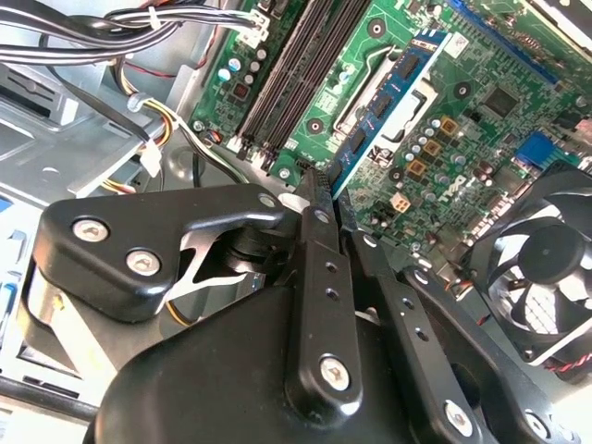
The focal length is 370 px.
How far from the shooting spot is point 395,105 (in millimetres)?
142

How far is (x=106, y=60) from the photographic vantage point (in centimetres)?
19.3

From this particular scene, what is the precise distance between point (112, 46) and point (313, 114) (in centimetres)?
13.3

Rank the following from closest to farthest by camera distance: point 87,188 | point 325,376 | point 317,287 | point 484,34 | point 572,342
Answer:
point 325,376 → point 317,287 → point 87,188 → point 572,342 → point 484,34

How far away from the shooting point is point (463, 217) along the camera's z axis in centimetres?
30.5

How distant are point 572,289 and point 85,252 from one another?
8.85 inches

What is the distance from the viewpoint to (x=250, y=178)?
0.973 ft

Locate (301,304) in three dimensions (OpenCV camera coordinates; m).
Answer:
(0.001, 0.019, 0.080)

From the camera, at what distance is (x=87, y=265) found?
0.226ft

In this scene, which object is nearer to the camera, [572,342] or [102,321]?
[102,321]

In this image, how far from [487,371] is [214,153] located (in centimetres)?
23.2

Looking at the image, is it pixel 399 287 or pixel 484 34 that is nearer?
pixel 399 287

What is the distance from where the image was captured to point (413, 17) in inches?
9.16

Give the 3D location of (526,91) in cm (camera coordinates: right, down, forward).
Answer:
(16.3, -9.0, 25.5)

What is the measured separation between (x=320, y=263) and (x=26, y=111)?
27.3 cm

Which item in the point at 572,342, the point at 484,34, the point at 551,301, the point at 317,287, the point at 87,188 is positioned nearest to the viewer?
the point at 317,287

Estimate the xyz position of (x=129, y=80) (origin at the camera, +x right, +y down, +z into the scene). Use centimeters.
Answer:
(-11.9, -10.0, 26.2)

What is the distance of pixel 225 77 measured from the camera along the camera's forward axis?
0.796 feet

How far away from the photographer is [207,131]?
26.6 centimetres

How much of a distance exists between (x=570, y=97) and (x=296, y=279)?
0.27m

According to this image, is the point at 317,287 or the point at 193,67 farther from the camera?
the point at 193,67

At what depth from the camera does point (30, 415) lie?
0.585 feet

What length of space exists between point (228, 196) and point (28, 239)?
94 mm
